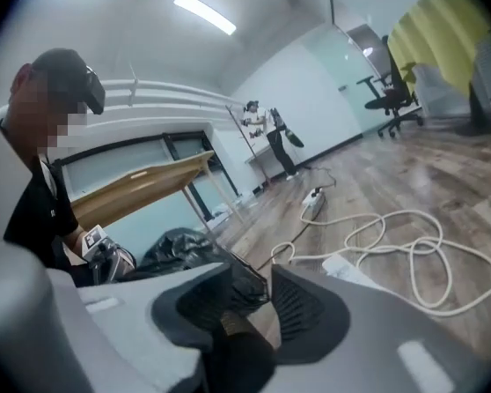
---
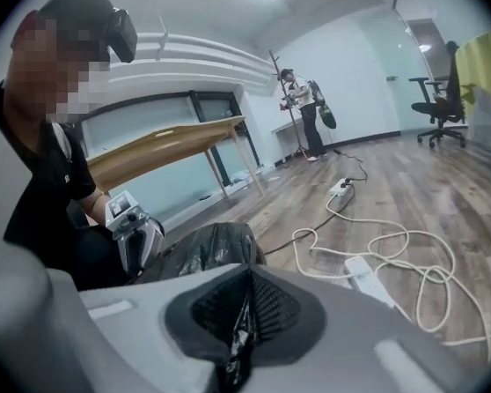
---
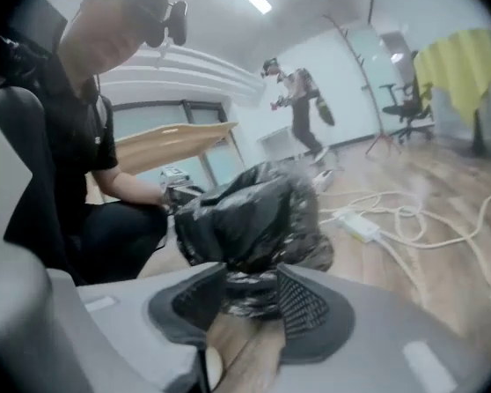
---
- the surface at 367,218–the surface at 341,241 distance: 0.16 metres
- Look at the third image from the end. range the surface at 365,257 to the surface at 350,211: 0.29 metres
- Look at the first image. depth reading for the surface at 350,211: 0.49 metres
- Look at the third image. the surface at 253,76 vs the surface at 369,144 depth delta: 0.81 metres
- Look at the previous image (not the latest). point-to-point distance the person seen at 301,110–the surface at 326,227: 2.09 metres
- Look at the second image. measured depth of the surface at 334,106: 2.11 metres
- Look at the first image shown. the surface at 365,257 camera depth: 0.26 metres
